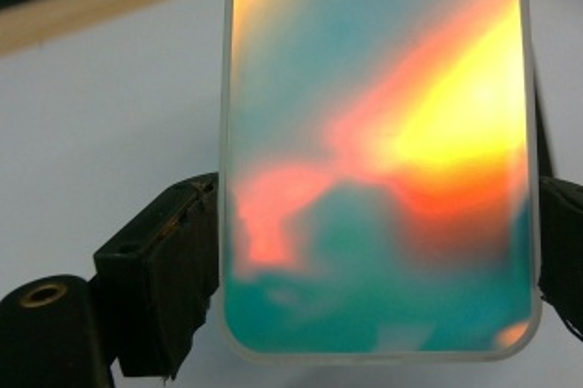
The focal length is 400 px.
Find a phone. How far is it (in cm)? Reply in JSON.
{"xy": [379, 245], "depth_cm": 8.3}
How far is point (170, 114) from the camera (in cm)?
23.7
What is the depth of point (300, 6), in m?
0.09
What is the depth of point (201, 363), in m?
0.16
